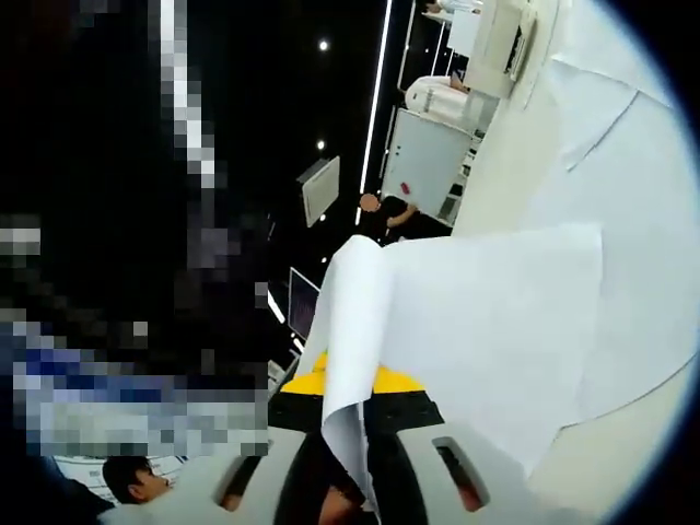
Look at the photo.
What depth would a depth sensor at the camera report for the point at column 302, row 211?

3.424 m

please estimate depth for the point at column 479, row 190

0.490 m

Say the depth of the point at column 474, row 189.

0.592 m

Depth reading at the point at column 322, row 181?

3.219 m

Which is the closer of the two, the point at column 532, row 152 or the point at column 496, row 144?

the point at column 532, row 152

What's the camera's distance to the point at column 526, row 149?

0.216 m

